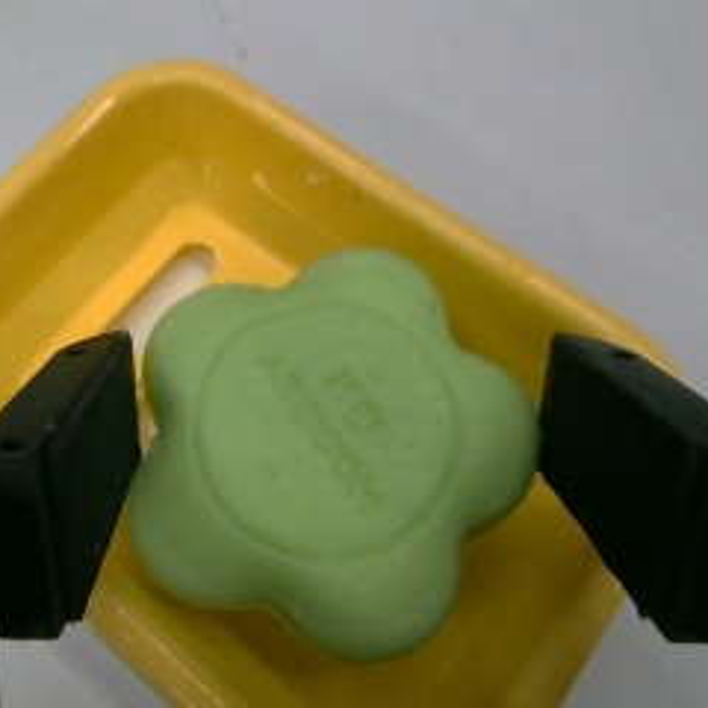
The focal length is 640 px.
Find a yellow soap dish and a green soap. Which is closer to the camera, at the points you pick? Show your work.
Yellow soap dish: pixel (25, 252), depth ≈ 13.0 cm
Green soap: pixel (328, 443), depth ≈ 9.3 cm
Depths: 9.3 < 13.0
Closer to the camera: green soap
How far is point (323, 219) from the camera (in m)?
0.13
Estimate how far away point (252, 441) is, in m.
0.09
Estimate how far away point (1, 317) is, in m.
0.13
